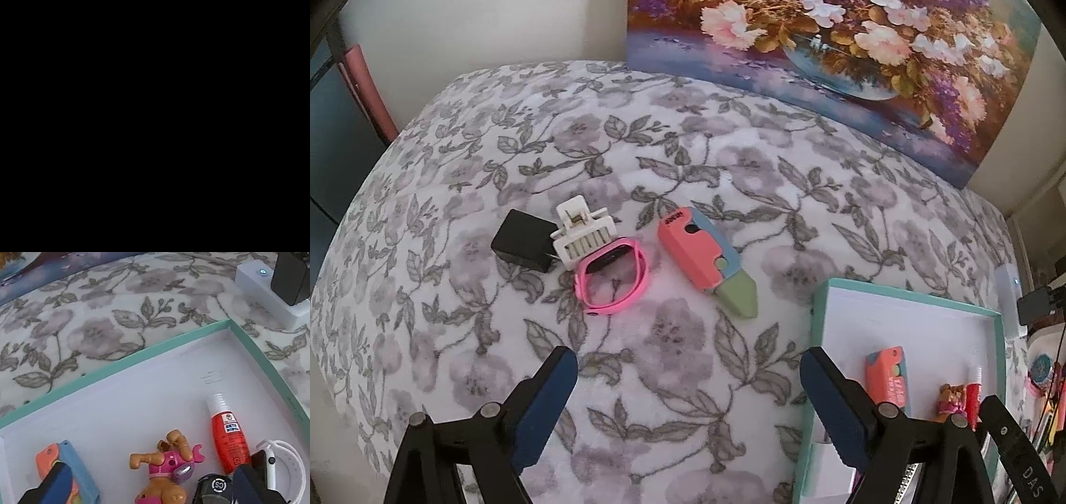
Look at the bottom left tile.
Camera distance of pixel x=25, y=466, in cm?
~21.0 centimetres

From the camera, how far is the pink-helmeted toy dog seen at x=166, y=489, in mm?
~153 millimetres

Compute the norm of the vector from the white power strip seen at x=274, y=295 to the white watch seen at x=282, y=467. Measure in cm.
~20.5 centimetres

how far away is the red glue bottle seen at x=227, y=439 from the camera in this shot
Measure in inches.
~7.2 inches

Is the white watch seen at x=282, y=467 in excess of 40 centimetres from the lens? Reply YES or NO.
NO

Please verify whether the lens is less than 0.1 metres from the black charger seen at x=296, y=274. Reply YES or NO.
NO

